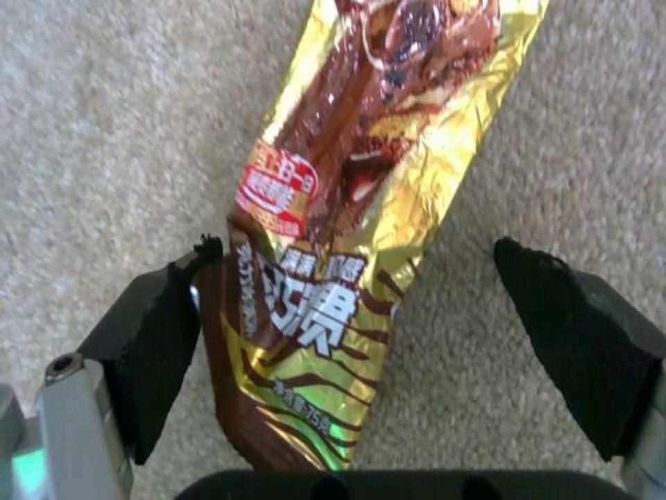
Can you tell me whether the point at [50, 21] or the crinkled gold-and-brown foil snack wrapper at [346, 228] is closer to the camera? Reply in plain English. The crinkled gold-and-brown foil snack wrapper at [346, 228], it seems.
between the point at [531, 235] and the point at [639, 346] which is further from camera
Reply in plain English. I think the point at [531, 235].
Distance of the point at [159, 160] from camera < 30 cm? Yes
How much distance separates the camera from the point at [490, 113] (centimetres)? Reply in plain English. It's roughly 10.7 cm from the lens.
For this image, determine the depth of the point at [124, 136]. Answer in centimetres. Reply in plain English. Its depth is about 13.3 cm.
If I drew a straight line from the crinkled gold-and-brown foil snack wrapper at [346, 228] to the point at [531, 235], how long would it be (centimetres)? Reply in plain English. Best guess: 6.5 cm.
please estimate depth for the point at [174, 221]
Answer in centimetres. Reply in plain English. Roughly 12.8 cm.
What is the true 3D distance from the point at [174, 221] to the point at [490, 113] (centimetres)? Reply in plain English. It comes to 11.5 cm.
